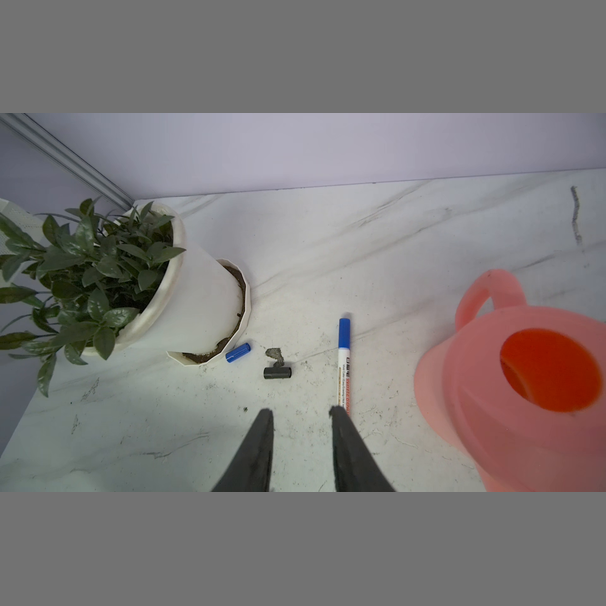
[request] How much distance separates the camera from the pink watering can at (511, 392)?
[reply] ~4.4 inches.
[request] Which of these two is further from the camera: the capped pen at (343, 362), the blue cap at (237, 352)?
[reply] The blue cap.
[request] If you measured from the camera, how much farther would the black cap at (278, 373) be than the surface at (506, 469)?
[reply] ~6.5 inches.
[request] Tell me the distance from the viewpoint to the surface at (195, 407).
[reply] ~12.0 inches.
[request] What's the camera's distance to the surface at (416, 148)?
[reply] ~10.6 inches.
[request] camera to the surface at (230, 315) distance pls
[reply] ~12.0 inches.
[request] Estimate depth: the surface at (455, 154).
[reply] ~10.3 inches.
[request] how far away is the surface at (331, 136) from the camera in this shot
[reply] ~11.3 inches.
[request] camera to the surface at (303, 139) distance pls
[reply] ~11.9 inches.
